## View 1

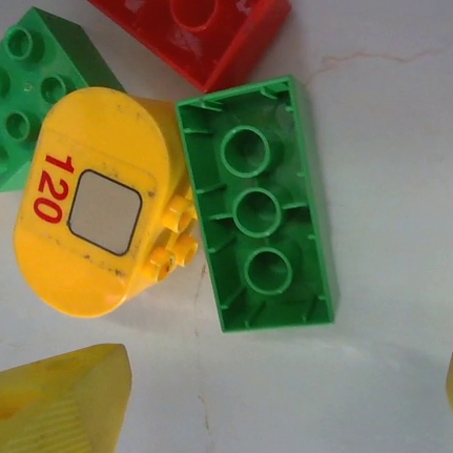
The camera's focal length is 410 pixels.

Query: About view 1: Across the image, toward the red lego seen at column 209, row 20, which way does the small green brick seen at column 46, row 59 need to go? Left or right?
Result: right
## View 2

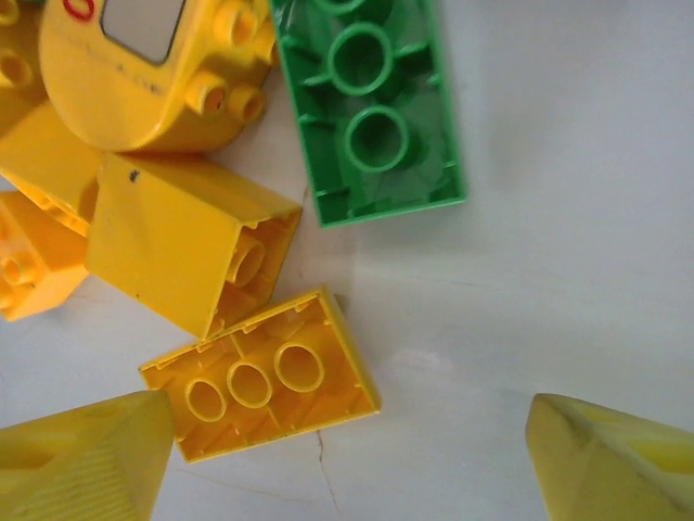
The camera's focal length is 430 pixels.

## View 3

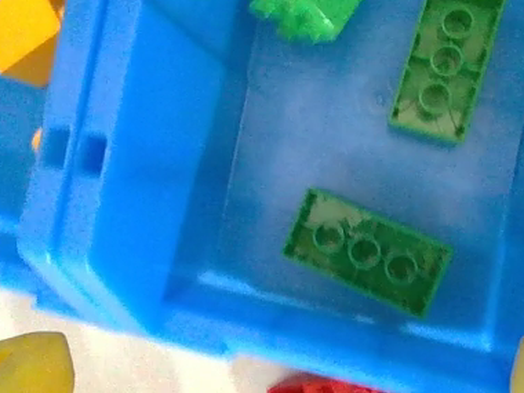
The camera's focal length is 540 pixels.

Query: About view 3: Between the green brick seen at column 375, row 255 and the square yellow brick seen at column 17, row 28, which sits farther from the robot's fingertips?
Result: the square yellow brick
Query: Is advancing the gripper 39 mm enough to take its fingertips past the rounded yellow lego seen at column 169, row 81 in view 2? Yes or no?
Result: yes
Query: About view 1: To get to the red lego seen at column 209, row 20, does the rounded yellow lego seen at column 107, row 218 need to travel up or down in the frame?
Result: up
